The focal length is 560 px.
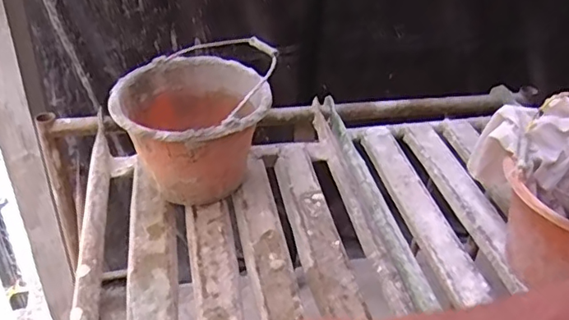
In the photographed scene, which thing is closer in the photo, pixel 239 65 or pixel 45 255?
pixel 239 65

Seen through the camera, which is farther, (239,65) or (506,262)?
(239,65)

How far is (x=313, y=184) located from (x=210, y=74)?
306 mm

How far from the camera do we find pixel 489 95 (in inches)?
59.46

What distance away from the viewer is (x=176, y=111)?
3.822 ft

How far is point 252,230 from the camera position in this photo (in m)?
1.024

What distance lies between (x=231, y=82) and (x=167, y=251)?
1.220 ft

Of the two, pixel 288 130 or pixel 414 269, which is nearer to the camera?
pixel 414 269

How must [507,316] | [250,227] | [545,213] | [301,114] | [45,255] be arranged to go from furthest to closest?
[45,255] → [301,114] → [250,227] → [545,213] → [507,316]

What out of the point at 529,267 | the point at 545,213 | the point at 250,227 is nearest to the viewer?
the point at 545,213

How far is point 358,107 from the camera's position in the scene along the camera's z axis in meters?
1.434

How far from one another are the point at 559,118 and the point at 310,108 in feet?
2.006

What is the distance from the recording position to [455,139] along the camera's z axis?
1324 mm

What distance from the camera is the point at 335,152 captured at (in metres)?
1.239

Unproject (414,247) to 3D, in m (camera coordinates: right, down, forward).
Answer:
(0.239, 0.162, 1.037)

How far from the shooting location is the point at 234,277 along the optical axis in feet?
3.073

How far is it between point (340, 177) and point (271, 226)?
0.228m

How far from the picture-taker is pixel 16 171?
85.97 inches

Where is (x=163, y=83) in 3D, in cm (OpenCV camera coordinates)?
(-24.3, -15.4, 112.3)

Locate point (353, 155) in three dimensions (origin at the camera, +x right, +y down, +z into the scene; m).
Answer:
(0.154, -0.010, 1.245)

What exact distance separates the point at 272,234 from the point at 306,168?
8.21 inches

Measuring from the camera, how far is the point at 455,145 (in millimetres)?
1323

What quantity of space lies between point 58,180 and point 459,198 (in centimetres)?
92.7
